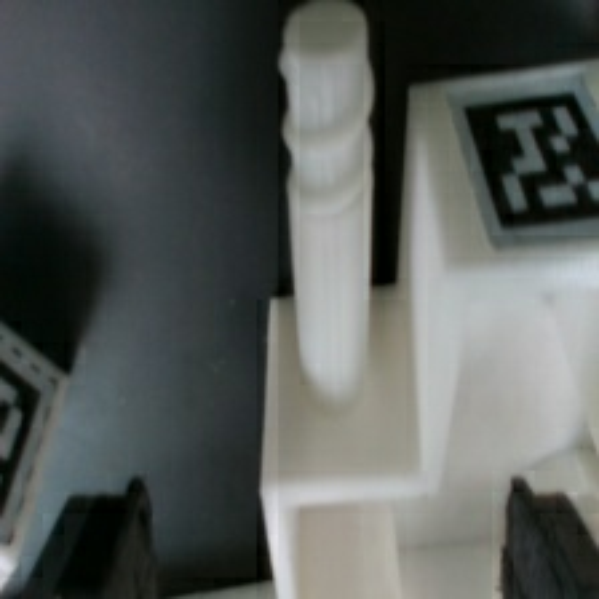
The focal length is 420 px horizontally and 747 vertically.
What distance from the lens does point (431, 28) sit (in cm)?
7.8

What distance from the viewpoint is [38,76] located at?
0.265ft

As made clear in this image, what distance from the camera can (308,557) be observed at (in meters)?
0.119

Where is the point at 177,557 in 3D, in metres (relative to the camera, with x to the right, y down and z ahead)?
(-0.046, 0.054, 0.156)

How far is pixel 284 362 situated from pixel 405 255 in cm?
3.0

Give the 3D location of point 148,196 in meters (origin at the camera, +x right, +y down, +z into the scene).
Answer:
(-0.034, -0.012, 0.092)

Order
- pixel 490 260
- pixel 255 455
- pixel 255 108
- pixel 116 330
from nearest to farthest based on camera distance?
pixel 490 260 → pixel 255 108 → pixel 116 330 → pixel 255 455

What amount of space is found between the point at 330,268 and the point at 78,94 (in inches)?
2.09

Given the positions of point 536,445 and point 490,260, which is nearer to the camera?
point 490,260

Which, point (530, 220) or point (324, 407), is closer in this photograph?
point (530, 220)

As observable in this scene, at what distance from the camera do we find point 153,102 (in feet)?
0.274

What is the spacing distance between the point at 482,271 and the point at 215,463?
0.312 ft

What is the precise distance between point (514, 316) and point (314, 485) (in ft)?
0.189

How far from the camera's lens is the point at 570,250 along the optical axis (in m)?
0.062

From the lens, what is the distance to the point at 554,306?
9.9cm

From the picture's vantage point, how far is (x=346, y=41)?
60mm

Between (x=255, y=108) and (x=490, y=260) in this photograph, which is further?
(x=255, y=108)

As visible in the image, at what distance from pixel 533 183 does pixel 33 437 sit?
0.374ft

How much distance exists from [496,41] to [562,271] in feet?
0.100

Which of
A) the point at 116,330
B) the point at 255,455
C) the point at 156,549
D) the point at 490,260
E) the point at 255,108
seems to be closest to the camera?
the point at 490,260

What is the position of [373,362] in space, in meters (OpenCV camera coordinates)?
(0.015, 0.008, 0.093)

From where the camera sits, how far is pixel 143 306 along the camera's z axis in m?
0.105

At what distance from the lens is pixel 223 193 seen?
92 millimetres
